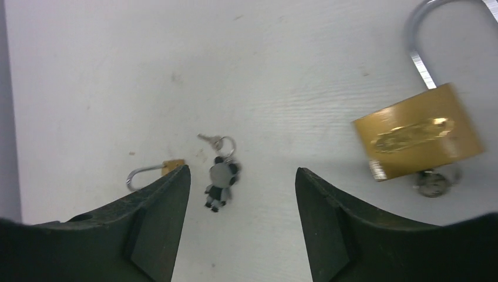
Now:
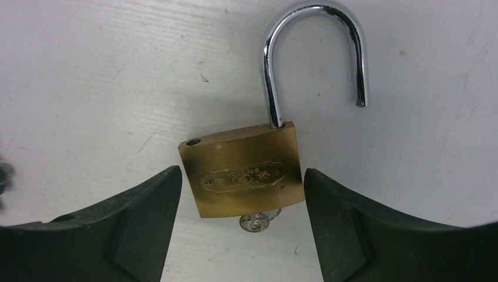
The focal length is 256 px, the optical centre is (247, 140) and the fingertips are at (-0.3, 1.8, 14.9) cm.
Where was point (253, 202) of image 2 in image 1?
[425, 158]
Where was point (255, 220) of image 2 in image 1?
[432, 182]
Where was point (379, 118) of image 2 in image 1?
out of view
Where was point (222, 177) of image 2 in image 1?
[391, 137]
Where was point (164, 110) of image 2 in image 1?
[337, 104]
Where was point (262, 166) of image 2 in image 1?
[427, 120]
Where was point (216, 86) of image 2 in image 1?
[375, 76]
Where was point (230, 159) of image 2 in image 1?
[395, 120]
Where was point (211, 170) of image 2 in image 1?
[380, 133]
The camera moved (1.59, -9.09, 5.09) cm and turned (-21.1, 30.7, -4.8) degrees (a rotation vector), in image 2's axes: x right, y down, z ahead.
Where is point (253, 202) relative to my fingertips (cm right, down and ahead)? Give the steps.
Match in image 1: (425, 158)
Lens distortion: small
With the camera's turn undone = (425, 158) rotated by (21.1, -30.7, 4.8) degrees = (269, 72)
Parallax in y = 72 - 202 = -130 px
Pixels from centre = 72 - 140 = -68 px
Depth = (focal length * move down - pixels from centre * move ahead) / parallax = (256 * (-9.09) - (-68) * 5.09) / (-130) = (-2327.04 - (-346.12)) / (-130) = -1980.92 / (-130) = 15.2 cm
Right of the camera = (x - centre x) * depth / focal length = (253 - 247) * 15.2 / 256 = 0.4 cm
Down from the camera = (y - centre y) * depth / focal length = (202 - 140) * 15.2 / 256 = 3.7 cm
From the fingertips = (right, down, depth) - fingertips = (0.4, 3.7, 15.2) - (-0.3, 1.8, 14.9) = (0.7, 1.9, 0.3) cm
Between the fingers? maybe
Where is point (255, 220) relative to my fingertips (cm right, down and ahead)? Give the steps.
Match in image 1: (432, 182)
Lens distortion: small
With the camera's turn undone = (432, 182) rotated by (21.1, -30.7, 4.8) degrees = (270, 93)
Parallax in y = 93 - 220 = -127 px
Pixels from centre = 93 - 140 = -47 px
Depth = (focal length * move down - pixels from centre * move ahead) / parallax = (256 * (-9.09) - (-47) * 5.09) / (-127) = (-2327.04 - (-239.23)) / (-127) = -2087.81 / (-127) = 16.4 cm
Right of the camera = (x - centre x) * depth / focal length = (255 - 247) * 16.4 / 256 = 0.5 cm
Down from the camera = (y - centre y) * depth / focal length = (220 - 140) * 16.4 / 256 = 5.1 cm
From the fingertips = (right, down, depth) - fingertips = (0.5, 5.1, 16.4) - (-0.3, 1.8, 14.9) = (0.8, 3.3, 1.5) cm
Between the fingers? no
